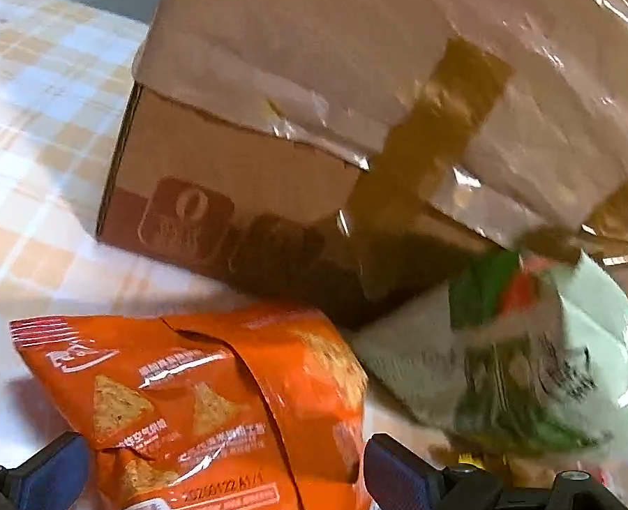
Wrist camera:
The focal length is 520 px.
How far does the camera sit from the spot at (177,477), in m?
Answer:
0.130 m
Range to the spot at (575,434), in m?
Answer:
0.164 m
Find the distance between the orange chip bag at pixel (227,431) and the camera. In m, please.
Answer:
0.143 m
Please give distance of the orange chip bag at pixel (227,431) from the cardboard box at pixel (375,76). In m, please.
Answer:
0.130 m
